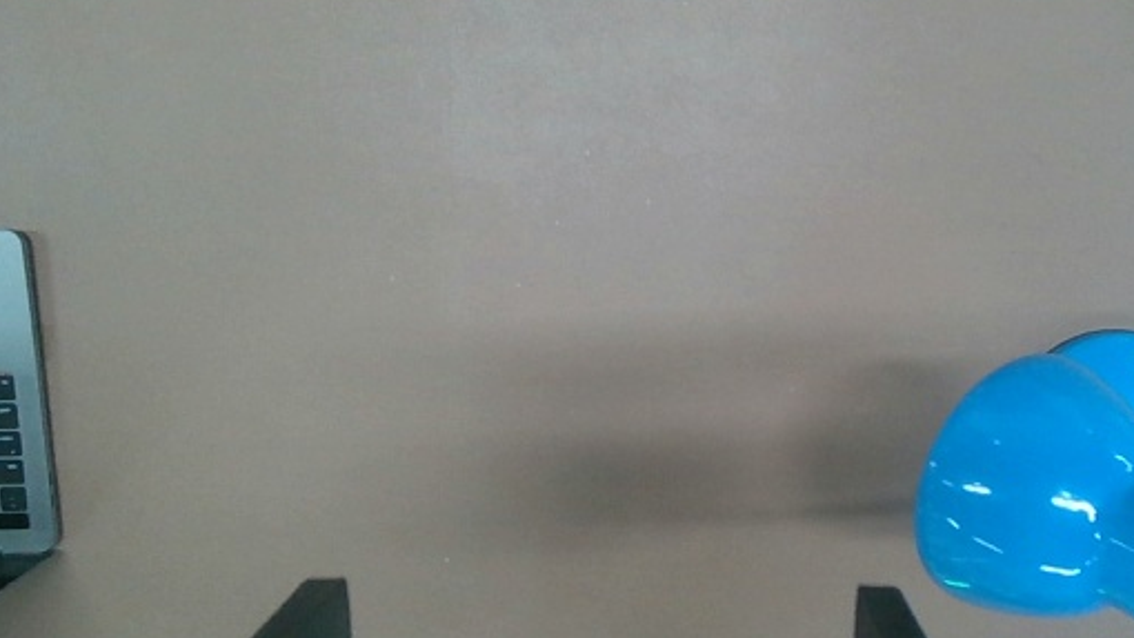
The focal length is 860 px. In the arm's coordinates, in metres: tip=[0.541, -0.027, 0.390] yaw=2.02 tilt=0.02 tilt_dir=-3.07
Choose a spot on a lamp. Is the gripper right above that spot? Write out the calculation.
Lamp: pixel (1059, 503)
Going straight down, the gripper lands at: (640, 325)
Error right in the picture ~ 0.165 m
Error up in the picture ~ -0.041 m
Picture right, in the arm's axes = (cos(yaw), sin(yaw)) = (cos(2.02), sin(2.02)) = (-0.434, 0.901)
Picture up, in the arm's axes = (-sin(yaw), cos(yaw)) = (-0.901, -0.434)
Move = error right * picture right + error up * picture up = 0.165 * (-0.434, 0.901) + (-0.041) * (-0.901, -0.434) = (-0.035, 0.166) m
New position = tip + move = (0.541, -0.027) + (-0.035, 0.166) = (0.506, 0.139) m
Distance to move = sqrt((-0.035)**2 + 0.166**2) = 0.170 m
Lined up (within 0.02 m)? 0.170 >= 0.02, so no
